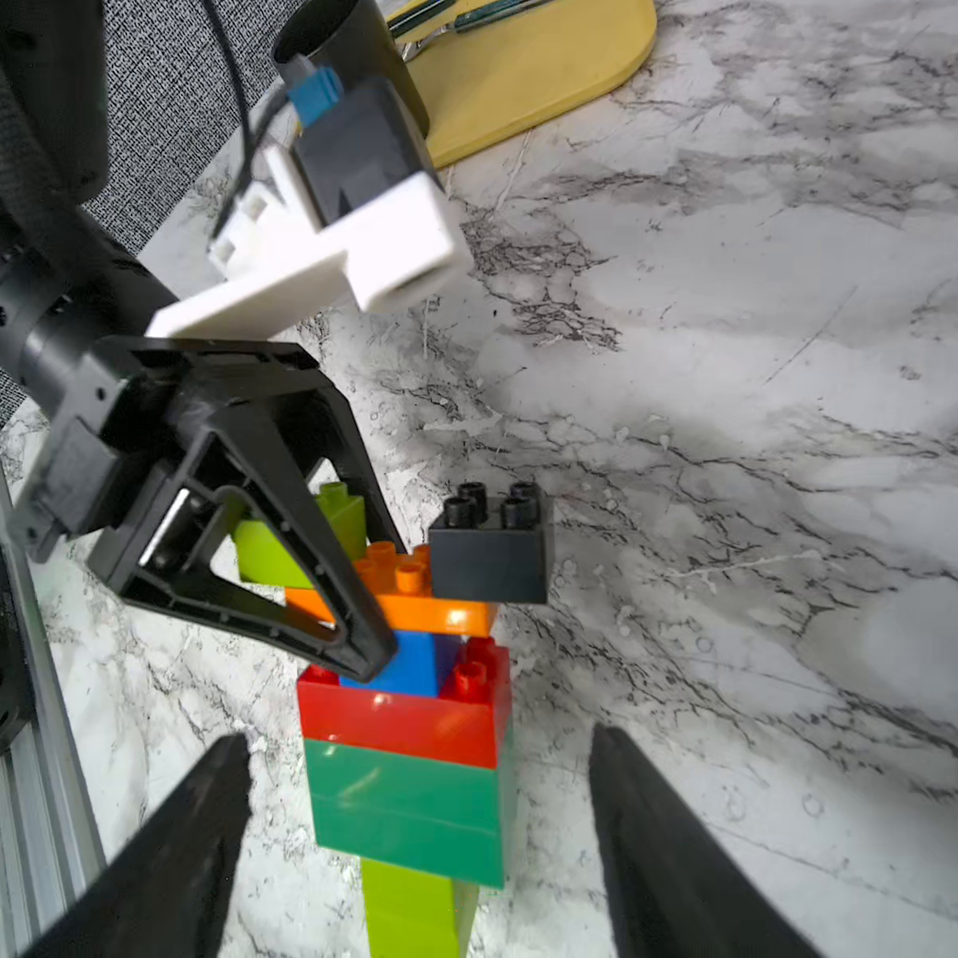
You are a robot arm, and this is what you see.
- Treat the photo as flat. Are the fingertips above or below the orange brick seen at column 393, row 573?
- Below.
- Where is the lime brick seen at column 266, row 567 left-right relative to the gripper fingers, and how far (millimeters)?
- Left by 44 mm.
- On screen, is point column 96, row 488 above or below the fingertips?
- Above.
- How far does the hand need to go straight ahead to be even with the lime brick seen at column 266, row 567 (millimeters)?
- 63 mm.
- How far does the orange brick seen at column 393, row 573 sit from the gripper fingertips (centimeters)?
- 6.7 cm.
